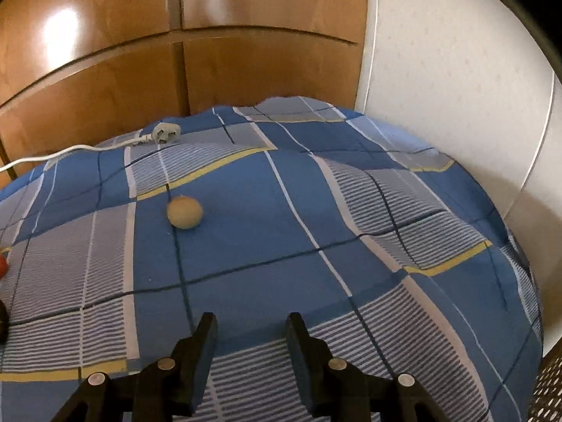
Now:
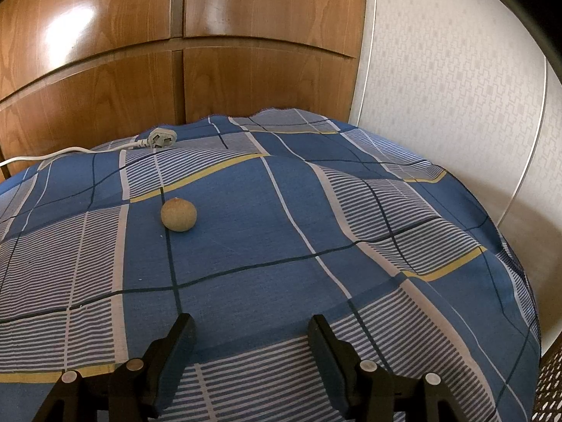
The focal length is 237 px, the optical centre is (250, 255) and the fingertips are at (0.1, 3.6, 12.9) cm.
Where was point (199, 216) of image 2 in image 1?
[205, 213]
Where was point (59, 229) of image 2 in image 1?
[68, 229]
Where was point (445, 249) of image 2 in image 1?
[449, 243]
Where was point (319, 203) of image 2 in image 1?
[323, 197]
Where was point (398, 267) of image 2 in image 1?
[401, 262]
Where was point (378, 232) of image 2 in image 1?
[382, 225]
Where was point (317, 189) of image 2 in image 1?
[321, 182]
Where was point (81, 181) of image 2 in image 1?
[88, 180]
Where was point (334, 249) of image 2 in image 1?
[337, 243]
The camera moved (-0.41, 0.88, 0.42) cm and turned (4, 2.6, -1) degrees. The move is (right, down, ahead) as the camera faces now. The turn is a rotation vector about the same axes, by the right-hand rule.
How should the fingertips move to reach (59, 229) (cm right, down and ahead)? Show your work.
In image 1: (68, 229)
Lens distortion: large, but it mostly cancels out here
Without the rotation = (68, 229) rotated by (-4, -2.6, 1) degrees = (52, 242)
Shift in y = 242 - 229 = 13 px
Pixels from centre = 242 - 255 = -13 px
Depth = (focal length * move down - pixels from centre * move ahead) / shift = (237 * 0.88 - (-13) * 0.42) / 13 = (208.56 - (-5.46)) / 13 = 214.02 / 13 = 16.5 cm
Right of the camera ~ -17.8 cm
Down from the camera ~ -2.5 cm
From the fingertips = (right, down, depth) - fingertips = (-17.8, -2.5, 16.5) - (0.1, 3.6, 12.9) = (-17.9, -6.1, 3.6) cm
If I closed now, would that point be between the fingertips? no
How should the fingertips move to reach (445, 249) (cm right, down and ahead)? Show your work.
In image 1: (449, 243)
Lens distortion: too large to triangulate
Estimated depth ~ 15.6 cm
Right of the camera ~ 17.1 cm
Down from the camera ~ -0.6 cm
From the fingertips = (right, down, depth) - fingertips = (17.1, -0.6, 15.6) - (0.1, 3.6, 12.9) = (17.0, -4.2, 2.7) cm
If I closed now, would that point be between the fingertips? no
